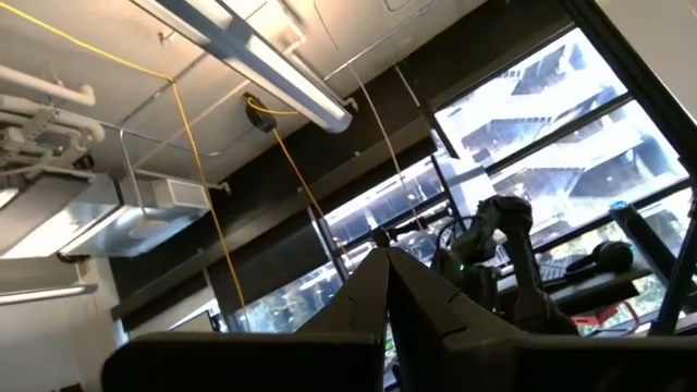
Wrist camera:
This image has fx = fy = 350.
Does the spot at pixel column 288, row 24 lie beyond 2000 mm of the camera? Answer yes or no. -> yes
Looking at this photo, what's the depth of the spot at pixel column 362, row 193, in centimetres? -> 345.1
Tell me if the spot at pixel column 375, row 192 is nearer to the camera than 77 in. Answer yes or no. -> no
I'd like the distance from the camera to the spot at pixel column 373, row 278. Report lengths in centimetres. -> 8.2
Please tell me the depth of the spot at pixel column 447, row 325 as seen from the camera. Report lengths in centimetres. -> 6.1
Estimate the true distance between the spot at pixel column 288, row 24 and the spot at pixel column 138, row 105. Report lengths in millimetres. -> 1249
